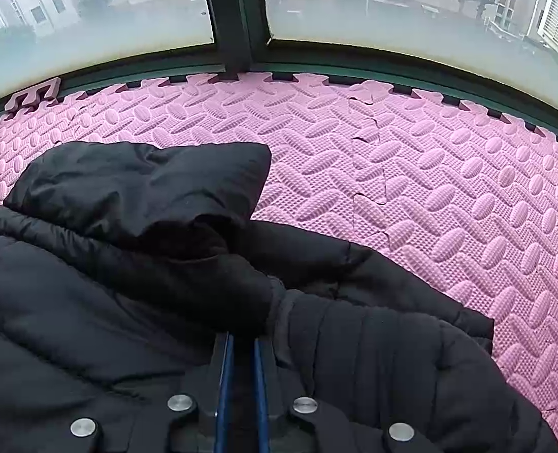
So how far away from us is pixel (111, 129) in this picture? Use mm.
211 mm

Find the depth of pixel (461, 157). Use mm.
183 mm

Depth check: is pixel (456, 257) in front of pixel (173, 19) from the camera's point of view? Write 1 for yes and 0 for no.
1

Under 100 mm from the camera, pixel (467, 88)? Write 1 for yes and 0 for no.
0

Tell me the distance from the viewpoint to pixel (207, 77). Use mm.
241 mm

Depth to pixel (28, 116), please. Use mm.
252 mm

